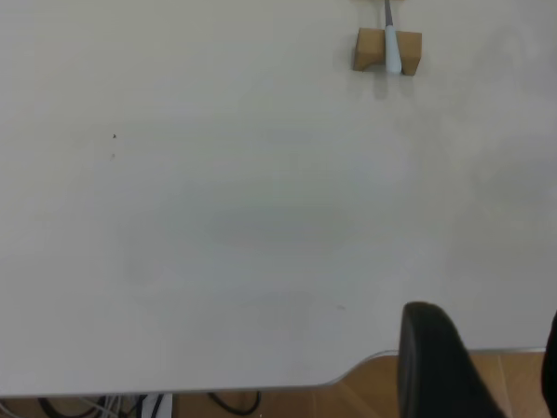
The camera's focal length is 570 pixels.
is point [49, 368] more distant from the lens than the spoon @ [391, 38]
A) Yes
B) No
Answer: B)
